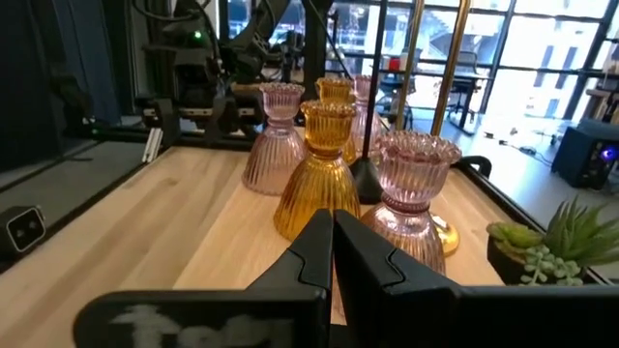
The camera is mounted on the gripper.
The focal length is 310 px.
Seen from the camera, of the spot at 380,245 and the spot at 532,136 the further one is the spot at 532,136.
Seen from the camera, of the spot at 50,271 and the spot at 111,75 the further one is the spot at 111,75.
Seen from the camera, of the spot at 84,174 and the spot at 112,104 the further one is the spot at 112,104.
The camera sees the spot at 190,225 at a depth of 0.48 m.
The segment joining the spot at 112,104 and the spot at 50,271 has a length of 3.66 m.
